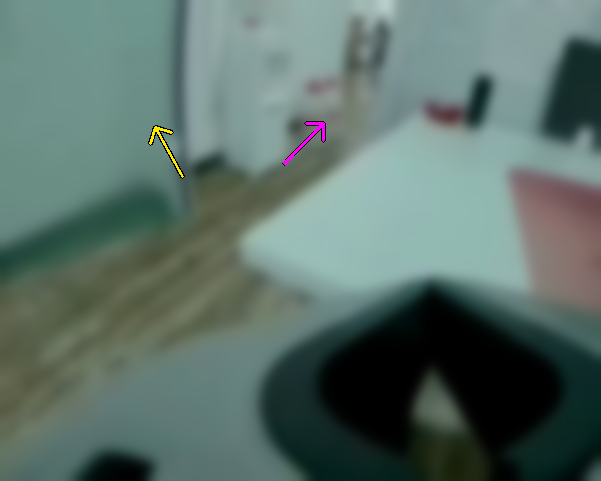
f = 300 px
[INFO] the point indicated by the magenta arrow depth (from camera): 2.21 m
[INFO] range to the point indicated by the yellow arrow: 1.20 m
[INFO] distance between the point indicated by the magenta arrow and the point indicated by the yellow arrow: 1.34 m
